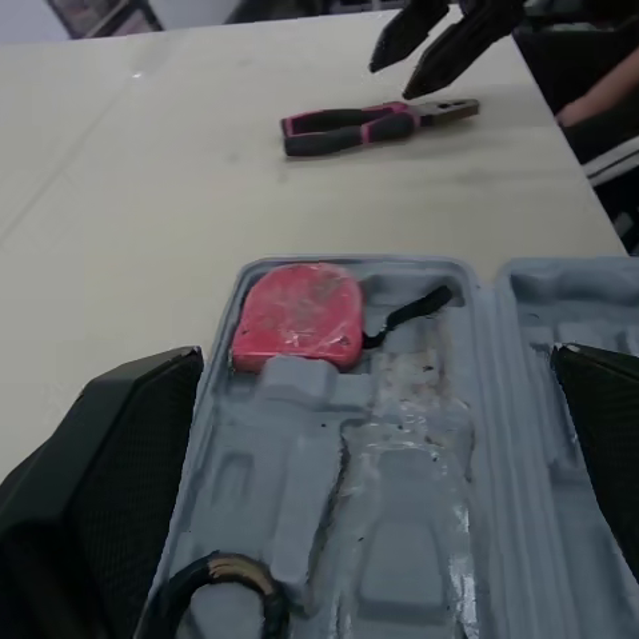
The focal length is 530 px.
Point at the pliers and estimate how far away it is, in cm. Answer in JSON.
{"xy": [318, 132], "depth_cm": 39.6}
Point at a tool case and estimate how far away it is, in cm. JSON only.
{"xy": [410, 488], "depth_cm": 19.4}
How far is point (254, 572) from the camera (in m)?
0.174
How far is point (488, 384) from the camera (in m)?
0.221
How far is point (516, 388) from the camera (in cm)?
21.7
